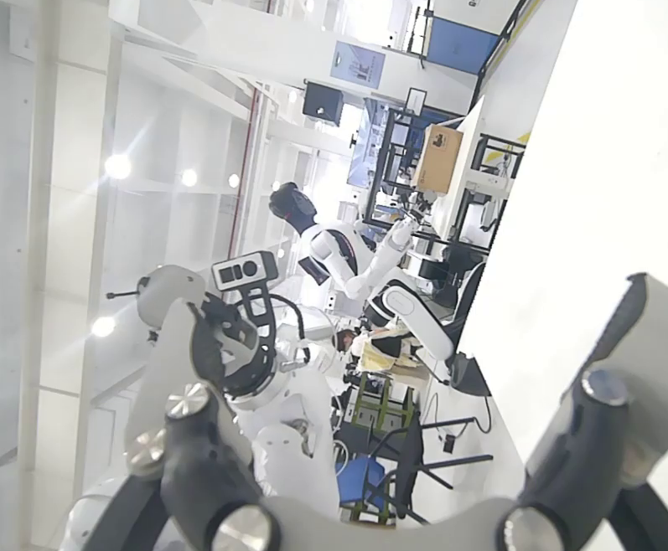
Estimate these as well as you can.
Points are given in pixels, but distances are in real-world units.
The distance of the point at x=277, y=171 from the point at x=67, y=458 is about 4.24 metres.
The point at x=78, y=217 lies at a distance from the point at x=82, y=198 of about 0.16 metres.
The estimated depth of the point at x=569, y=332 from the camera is 0.31 metres.
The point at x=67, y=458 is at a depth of 3.96 metres.
